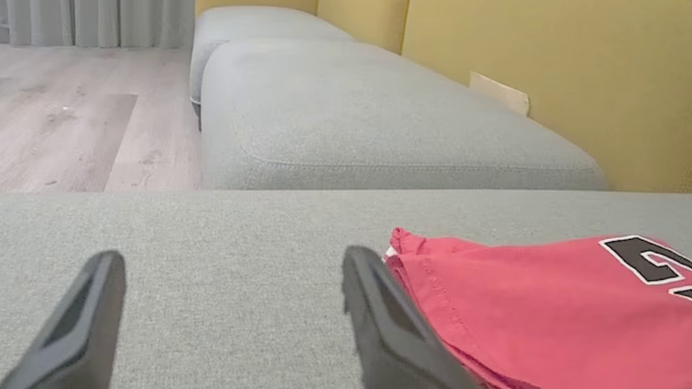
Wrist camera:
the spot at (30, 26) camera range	340.2 cm
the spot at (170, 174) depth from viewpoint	154.7 cm
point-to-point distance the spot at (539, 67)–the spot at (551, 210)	65.2 cm
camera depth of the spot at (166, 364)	28.3 cm
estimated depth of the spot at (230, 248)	40.4 cm
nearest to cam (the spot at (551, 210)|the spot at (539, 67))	the spot at (551, 210)
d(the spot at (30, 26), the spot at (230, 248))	377.4 cm
